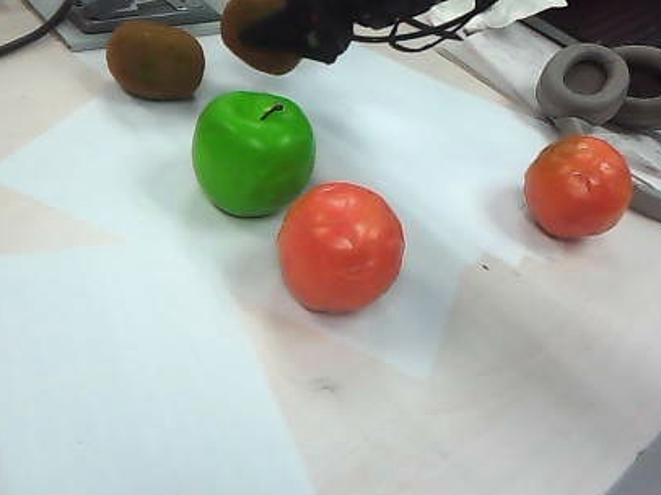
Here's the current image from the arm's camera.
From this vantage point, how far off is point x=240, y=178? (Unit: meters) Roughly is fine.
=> 0.45 m
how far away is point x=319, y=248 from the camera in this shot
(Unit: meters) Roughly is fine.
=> 0.41 m
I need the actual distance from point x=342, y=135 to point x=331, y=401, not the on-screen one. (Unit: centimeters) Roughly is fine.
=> 26 cm
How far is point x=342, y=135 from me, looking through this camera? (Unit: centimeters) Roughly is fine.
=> 60 cm
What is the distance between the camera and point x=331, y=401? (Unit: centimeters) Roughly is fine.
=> 40 cm
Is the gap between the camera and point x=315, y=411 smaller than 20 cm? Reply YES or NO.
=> NO
